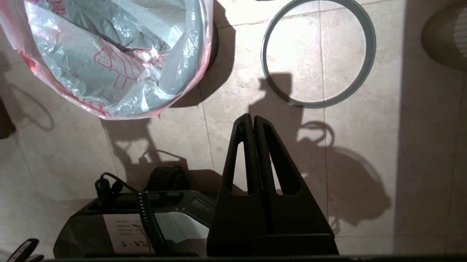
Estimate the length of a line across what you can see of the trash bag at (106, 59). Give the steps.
Real size ≈ 28.0 cm
Endpoints: (24, 59), (208, 59)
Size in the image = 208 - 24 = 184 px
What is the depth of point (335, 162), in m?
0.623
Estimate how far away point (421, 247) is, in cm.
66.1
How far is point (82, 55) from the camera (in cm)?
38.7
